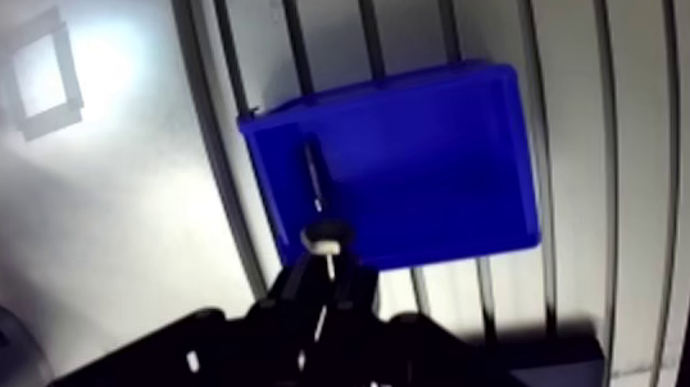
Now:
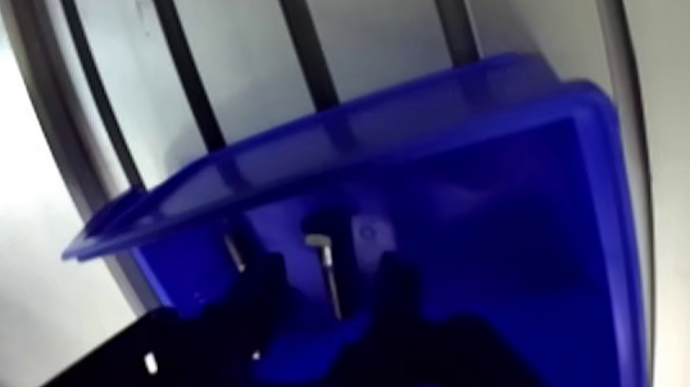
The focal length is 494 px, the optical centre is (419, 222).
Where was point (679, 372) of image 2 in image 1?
[572, 261]
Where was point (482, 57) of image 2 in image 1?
[463, 58]
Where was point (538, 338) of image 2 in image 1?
[482, 208]
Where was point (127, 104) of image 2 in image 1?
[250, 59]
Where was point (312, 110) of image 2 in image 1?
[370, 77]
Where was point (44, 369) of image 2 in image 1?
[104, 261]
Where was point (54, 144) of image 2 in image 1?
[190, 76]
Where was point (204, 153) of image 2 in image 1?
[299, 94]
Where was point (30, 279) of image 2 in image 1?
[126, 177]
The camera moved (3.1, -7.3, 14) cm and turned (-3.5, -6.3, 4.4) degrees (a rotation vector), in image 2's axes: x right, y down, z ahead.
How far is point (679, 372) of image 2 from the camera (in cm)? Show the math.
Same point in image 1: (572, 261)
Lens distortion: too large to triangulate
Depth by eye ≈ 20.1 cm
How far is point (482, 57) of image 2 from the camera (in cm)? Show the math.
Same point in image 1: (463, 58)
Lens distortion: too large to triangulate
Depth by eye ≈ 15.0 cm
